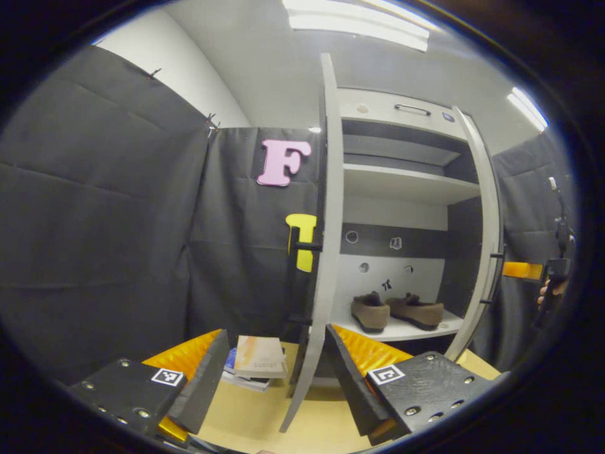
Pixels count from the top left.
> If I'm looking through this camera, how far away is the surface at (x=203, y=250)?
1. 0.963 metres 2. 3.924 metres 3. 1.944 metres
1
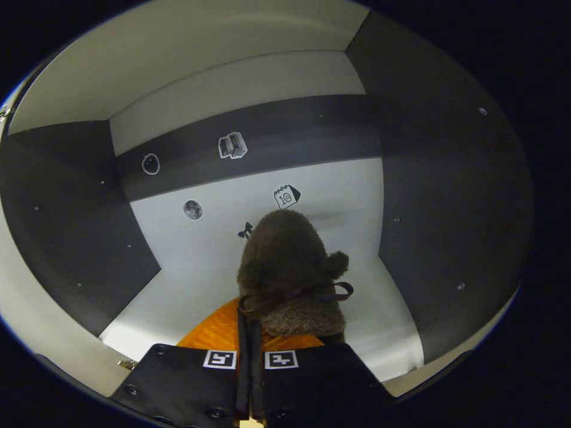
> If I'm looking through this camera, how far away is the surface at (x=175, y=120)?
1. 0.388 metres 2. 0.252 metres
2
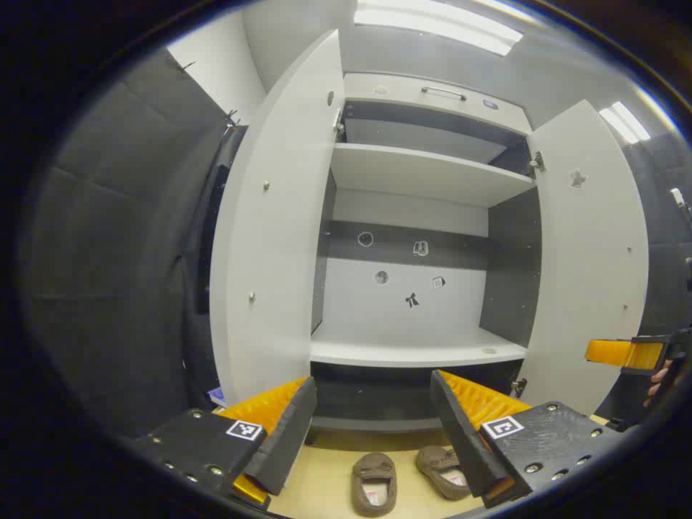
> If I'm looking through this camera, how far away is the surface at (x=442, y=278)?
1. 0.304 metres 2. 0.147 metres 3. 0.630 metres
3
